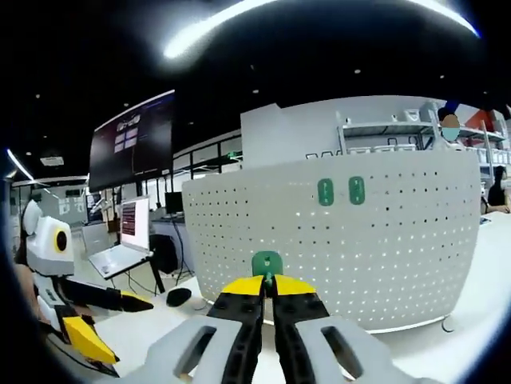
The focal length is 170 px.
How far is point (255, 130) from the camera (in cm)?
293.6
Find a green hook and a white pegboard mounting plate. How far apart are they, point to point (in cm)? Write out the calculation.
Green hook: at (267, 263), depth ≈ 13.3 cm
White pegboard mounting plate: at (335, 232), depth ≈ 26.0 cm
Gap across the image ≈ 11.6 cm
Depth gap = 26.0 − 13.3 = 12.7 cm
Straight-line distance = √(gap across the image² + depth gap²) = √(11.6² + 12.7²) = 17.2 cm
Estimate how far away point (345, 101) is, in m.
2.318
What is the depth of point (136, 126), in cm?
51.0
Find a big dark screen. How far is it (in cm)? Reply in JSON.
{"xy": [132, 140], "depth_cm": 51.2}
